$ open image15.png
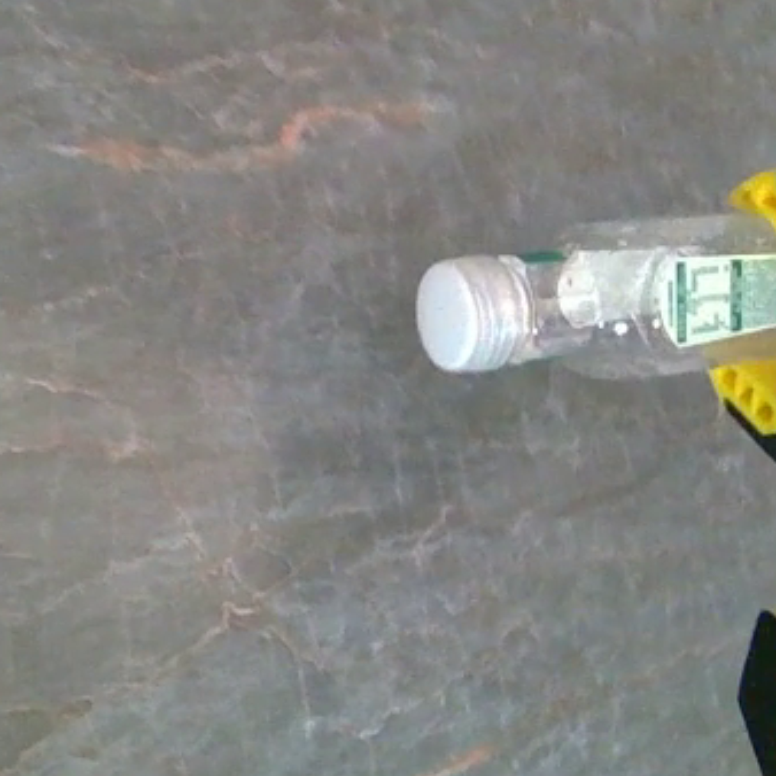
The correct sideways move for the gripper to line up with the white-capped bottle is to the right.
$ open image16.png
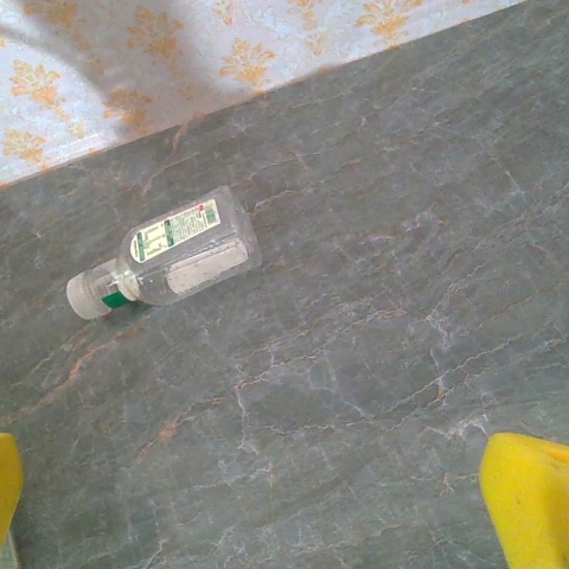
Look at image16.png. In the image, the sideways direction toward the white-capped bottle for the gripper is left.
